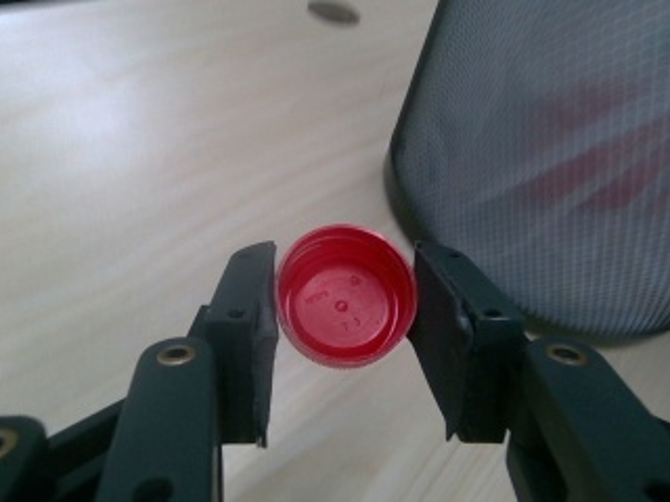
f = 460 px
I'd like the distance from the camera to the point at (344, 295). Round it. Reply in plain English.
Its depth is about 10 centimetres.
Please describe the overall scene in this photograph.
A dark two-fingered gripper is positioned around a round red plastic cap above a pale, wood-patterned surface. A dark mesh container stands on the right, with something red faintly visible through its side.
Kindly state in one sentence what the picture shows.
The picture shows a red plastic cap between the jaws of a dark gripper, with a mesh container nearby on a light wood-grain surface.
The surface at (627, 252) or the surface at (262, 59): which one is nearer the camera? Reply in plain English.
Closer: the surface at (627, 252)
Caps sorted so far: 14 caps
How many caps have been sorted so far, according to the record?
According to the record, 14 caps have been sorted so far.
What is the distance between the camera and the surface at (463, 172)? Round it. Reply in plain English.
Its depth is about 20 centimetres.
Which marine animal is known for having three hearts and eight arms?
The octopus
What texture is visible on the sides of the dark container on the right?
The sides have a fine mesh texture resembling a woven grid.
